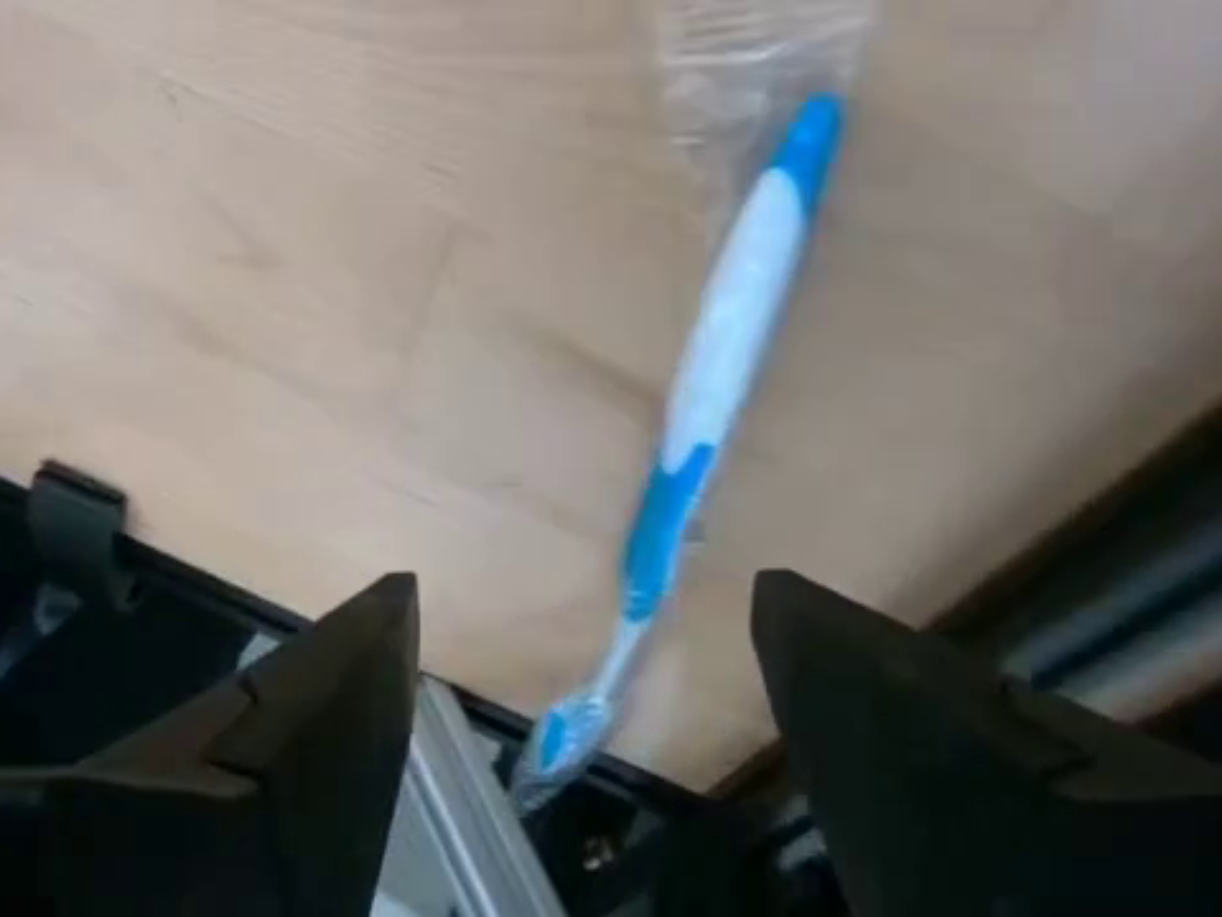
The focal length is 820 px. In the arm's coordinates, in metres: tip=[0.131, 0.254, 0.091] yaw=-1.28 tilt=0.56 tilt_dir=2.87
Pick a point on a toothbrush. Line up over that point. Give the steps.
Toothbrush: pixel (742, 304)
Going straight down, the gripper lands at: (686, 289)
Error right in the picture ≈ 0.011 m
Error up in the picture ≈ 0.003 m
Picture right, in the arm's axes = (cos(yaw), sin(yaw)) = (cos(-1.28), sin(-1.28)) = (0.287, -0.958)
Picture up, in the arm's axes = (-sin(yaw), cos(yaw)) = (0.958, 0.287)
Move = error right * picture right + error up * picture up = 0.011 * (0.287, -0.958) + 0.003 * (0.958, 0.287) = (0.006, -0.010) m
Goal = tip + move = (0.131, 0.254) + (0.006, -0.010) = (0.137, 0.244) m
Length of the move = sqrt(0.006^2 + (-0.010)^2) = 0.012 m
Lined up already (within 0.02 m)? 0.012 < 0.02, so yes
